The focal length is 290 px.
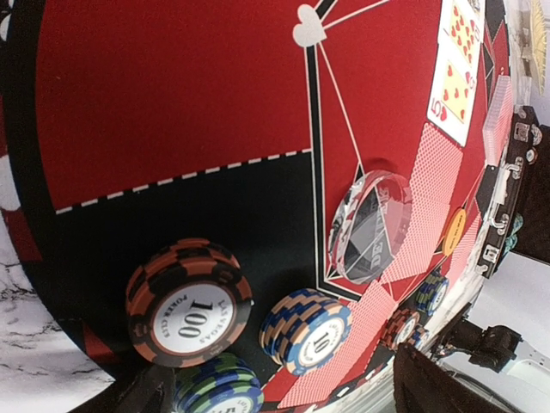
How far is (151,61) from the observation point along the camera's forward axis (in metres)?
0.064

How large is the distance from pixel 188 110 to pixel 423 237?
0.625 ft

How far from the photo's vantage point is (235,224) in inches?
3.85

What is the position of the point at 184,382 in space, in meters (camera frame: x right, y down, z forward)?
(-0.038, 0.068, 0.098)

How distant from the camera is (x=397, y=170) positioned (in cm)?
15.0

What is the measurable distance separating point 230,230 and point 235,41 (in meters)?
0.061

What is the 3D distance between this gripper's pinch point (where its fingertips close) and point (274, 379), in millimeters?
68

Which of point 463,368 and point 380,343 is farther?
point 463,368

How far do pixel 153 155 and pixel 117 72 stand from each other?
2.5cm

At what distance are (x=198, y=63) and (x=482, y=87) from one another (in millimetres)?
261

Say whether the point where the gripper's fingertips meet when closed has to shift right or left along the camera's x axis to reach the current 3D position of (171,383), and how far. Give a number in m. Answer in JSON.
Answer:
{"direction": "left", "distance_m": 0.041}

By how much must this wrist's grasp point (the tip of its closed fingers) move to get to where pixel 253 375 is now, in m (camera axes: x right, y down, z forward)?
(-0.013, 0.018, 0.020)

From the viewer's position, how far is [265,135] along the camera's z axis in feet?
0.307

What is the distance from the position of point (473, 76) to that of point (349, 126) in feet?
0.550

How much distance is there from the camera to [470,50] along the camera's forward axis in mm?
174

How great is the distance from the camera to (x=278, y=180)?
0.103 meters

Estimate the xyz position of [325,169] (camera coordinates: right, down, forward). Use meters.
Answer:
(0.018, -0.017, 0.116)

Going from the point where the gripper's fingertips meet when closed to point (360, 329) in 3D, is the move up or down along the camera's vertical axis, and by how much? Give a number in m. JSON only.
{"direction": "down", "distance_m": 0.029}

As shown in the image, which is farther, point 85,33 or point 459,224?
point 459,224

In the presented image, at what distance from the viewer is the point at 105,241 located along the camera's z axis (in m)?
0.072

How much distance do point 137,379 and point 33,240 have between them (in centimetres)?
4.9

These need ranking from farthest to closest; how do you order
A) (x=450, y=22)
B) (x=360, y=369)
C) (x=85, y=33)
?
(x=360, y=369)
(x=450, y=22)
(x=85, y=33)

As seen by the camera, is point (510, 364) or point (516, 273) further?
point (516, 273)

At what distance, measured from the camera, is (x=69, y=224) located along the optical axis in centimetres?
6.4

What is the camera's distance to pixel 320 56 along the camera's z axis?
0.095 meters

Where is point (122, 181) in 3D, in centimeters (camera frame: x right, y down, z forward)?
(-4.3, -0.9, 7.1)

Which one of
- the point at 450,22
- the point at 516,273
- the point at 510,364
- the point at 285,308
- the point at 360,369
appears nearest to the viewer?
the point at 285,308
